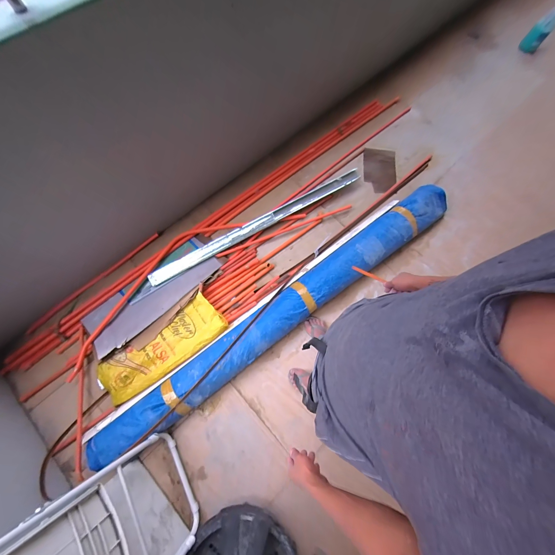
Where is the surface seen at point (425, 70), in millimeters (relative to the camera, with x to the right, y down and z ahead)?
(1254, -1749, 2018)

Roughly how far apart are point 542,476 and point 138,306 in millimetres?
1495

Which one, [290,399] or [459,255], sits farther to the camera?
[459,255]

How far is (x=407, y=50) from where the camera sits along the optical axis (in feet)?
5.632

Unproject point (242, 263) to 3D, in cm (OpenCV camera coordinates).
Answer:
(-20.8, -8.2, 142.7)

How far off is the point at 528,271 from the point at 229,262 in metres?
1.314

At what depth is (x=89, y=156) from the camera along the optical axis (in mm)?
1165

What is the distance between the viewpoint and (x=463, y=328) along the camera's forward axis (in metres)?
0.227

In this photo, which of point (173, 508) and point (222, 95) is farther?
point (222, 95)

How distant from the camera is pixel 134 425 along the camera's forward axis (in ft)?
3.531

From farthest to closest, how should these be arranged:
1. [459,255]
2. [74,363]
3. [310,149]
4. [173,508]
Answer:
[310,149], [459,255], [74,363], [173,508]

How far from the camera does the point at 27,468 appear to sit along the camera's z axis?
3.586ft

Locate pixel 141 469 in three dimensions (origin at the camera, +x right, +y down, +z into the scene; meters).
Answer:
(-0.640, 0.906, 1.127)

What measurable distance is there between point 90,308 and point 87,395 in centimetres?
43.9

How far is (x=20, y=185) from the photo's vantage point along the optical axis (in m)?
1.075

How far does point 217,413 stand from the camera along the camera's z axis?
3.990ft

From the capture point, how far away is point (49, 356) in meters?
1.232

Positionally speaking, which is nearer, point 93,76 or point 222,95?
point 93,76

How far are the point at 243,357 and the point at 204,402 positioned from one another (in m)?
0.307

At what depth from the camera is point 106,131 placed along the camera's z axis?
3.723ft

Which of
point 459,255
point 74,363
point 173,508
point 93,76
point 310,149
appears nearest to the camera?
point 93,76

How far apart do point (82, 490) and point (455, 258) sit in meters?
2.123

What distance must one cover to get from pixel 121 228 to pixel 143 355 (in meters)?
0.763
